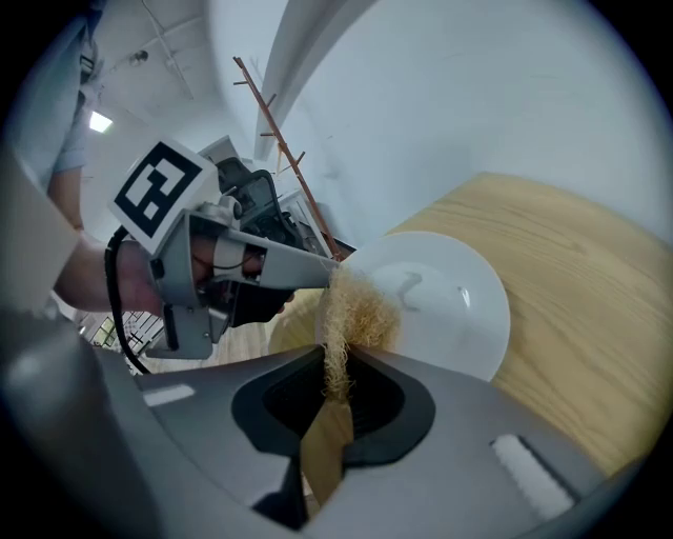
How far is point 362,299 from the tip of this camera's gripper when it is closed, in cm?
3.9

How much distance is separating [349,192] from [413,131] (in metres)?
0.570

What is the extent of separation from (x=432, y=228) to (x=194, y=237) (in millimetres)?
265

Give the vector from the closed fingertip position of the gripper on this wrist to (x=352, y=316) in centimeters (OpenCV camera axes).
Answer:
(1.7, -1.8, 0.3)

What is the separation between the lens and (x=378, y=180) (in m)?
0.665

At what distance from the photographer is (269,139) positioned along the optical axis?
1.401m

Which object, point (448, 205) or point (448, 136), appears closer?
point (448, 205)

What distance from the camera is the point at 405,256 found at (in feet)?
0.527

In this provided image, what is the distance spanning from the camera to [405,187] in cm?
56.6

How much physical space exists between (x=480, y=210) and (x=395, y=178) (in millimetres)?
464

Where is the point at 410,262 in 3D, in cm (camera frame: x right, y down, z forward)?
(7.5, -0.5, 15.8)

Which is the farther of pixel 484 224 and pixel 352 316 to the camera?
pixel 484 224

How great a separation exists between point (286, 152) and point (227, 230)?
36.78 inches

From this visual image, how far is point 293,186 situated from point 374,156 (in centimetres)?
135.8

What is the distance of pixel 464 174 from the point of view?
34.1 cm

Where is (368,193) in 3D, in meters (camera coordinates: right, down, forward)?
(0.156, -0.391, 0.783)

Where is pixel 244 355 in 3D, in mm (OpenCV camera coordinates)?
(-777, 722, 1098)

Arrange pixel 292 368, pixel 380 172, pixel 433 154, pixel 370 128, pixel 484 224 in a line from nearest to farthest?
pixel 292 368
pixel 484 224
pixel 433 154
pixel 370 128
pixel 380 172

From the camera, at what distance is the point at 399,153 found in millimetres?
479

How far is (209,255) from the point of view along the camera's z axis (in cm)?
8.5

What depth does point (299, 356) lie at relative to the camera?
0.258 feet

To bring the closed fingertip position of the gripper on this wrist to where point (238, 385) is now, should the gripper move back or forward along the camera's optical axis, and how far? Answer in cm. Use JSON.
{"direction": "back", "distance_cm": 6.0}

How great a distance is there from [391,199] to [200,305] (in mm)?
755

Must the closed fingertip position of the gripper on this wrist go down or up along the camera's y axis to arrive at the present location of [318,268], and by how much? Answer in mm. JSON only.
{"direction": "up", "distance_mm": 52}

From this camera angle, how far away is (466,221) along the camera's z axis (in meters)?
0.191

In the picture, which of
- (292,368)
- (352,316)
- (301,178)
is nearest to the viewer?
(292,368)

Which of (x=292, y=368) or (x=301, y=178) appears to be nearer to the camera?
(x=292, y=368)
